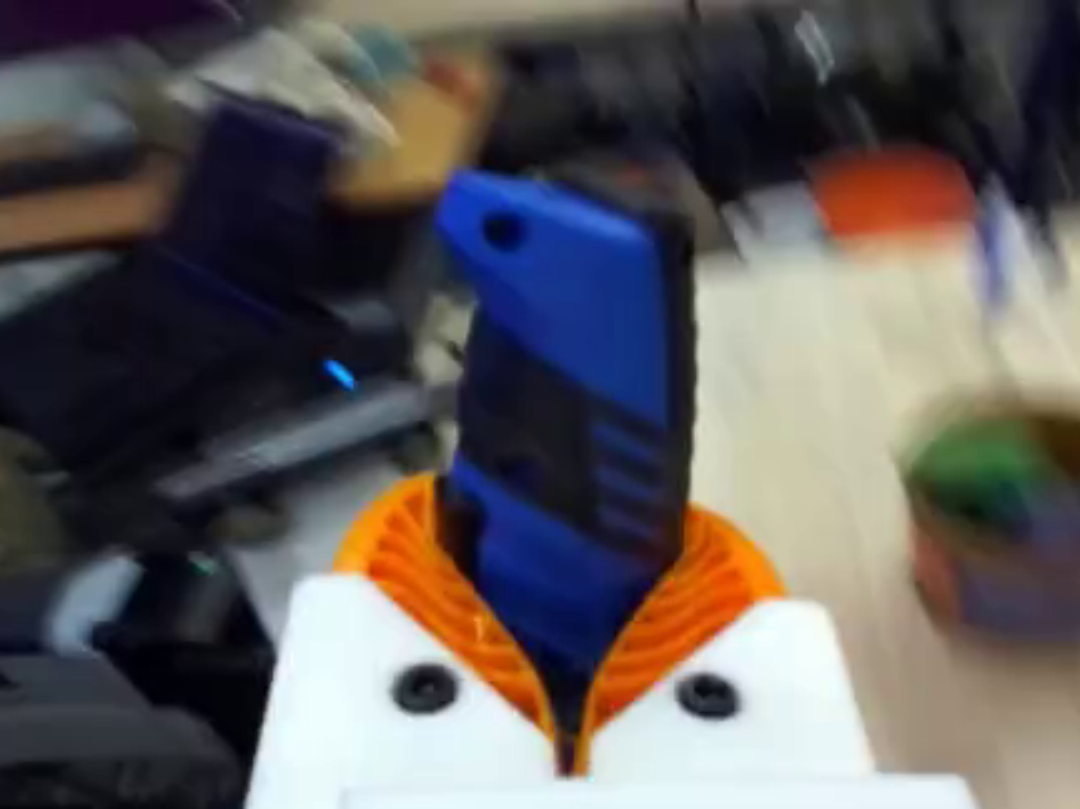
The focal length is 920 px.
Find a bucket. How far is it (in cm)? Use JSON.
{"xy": [1021, 572], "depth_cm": 48.0}
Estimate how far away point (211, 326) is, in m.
0.913
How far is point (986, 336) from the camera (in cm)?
75.3
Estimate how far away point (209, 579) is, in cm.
41.5
